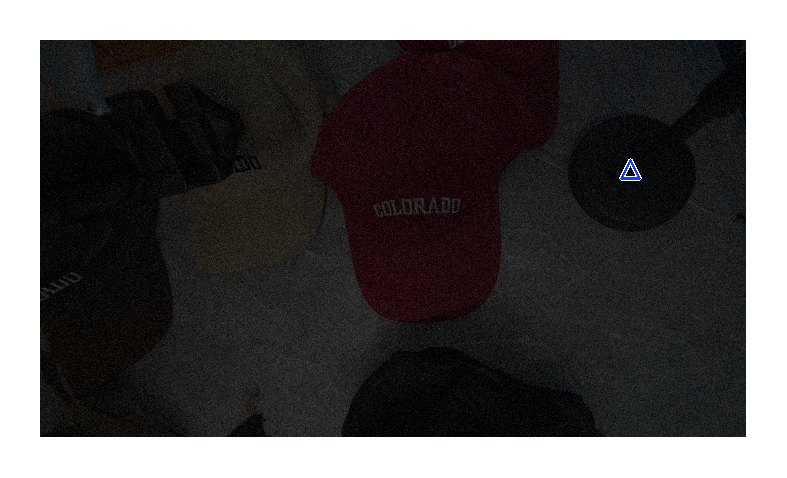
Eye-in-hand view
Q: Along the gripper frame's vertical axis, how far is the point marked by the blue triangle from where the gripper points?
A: 30mm up.
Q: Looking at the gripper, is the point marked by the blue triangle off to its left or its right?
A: Right.
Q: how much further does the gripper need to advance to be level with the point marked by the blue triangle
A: 245mm.
